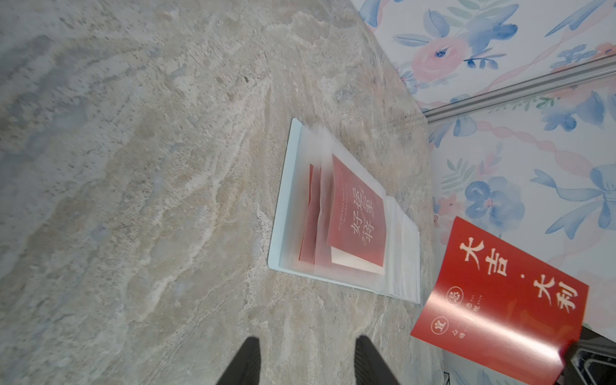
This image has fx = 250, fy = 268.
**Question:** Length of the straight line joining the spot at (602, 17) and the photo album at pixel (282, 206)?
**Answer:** roughly 73.1 cm

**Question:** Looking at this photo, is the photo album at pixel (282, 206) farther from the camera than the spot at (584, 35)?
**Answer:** no

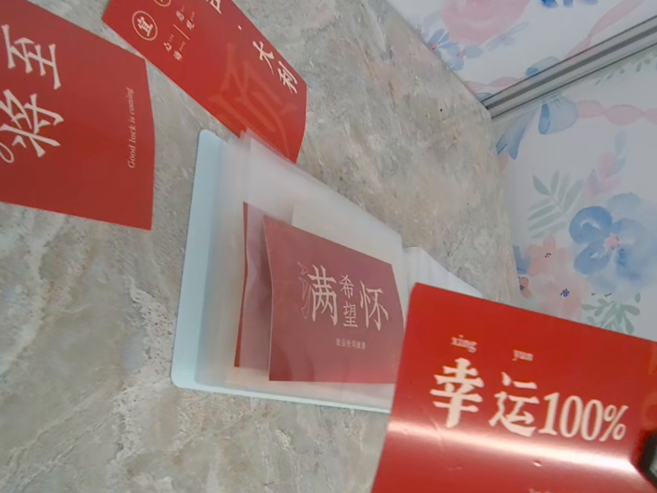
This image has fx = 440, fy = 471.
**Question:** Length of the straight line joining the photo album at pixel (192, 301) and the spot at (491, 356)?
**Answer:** roughly 15.3 cm

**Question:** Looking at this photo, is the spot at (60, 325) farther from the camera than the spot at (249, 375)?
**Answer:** no

